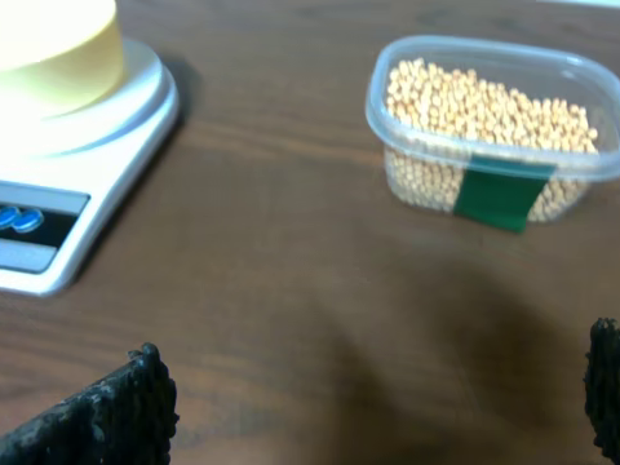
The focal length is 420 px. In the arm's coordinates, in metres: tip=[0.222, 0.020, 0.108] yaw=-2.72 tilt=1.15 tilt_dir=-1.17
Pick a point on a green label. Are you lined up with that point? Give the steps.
Green label: pixel (494, 198)
Going straight down, the gripper lands: below the image
Offset right in the image ≈ 0.082 m
Offset up in the image ≈ 0.148 m
Image right, in the arm's axes = (cos(yaw), sin(yaw)) = (cos(-2.72), sin(-2.72)) = (-0.912, -0.409)
Image up, in the arm's axes = (-sin(yaw), cos(yaw)) = (0.409, -0.912)
Move = offset right * image right + offset up * image up = 0.082 * (-0.912, -0.409) + 0.148 * (0.409, -0.912) = (-0.014, -0.169) m
Goal = tip + move = (0.222, 0.020) + (-0.014, -0.169) = (0.208, -0.149) m
Distance to move = sqrt((-0.014)^2 + (-0.169)^2) = 0.170 m
Lined up (within 0.02 m)? 0.170 >= 0.02, so no
